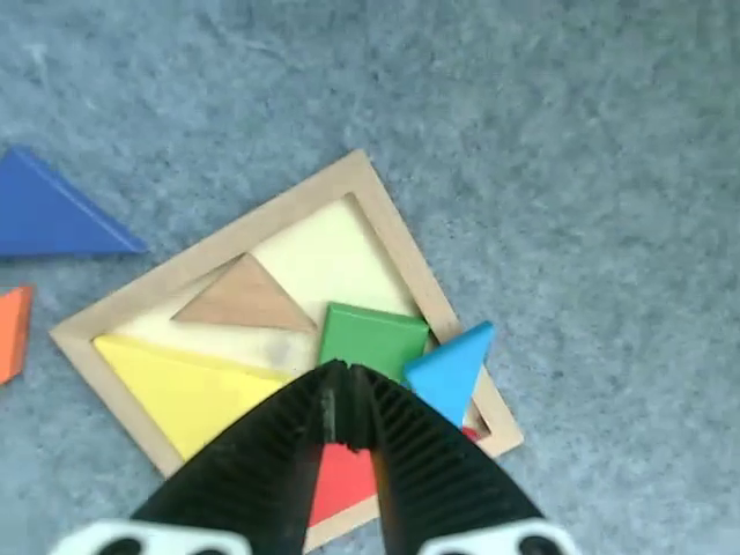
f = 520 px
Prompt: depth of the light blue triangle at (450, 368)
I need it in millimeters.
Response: About 176 mm.

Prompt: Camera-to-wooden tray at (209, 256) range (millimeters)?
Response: About 170 mm.

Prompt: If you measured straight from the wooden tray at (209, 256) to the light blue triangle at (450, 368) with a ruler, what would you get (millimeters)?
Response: About 88 mm.

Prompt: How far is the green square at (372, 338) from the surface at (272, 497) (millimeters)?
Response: About 96 mm.

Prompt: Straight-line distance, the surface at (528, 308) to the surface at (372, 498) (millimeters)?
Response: About 92 mm.

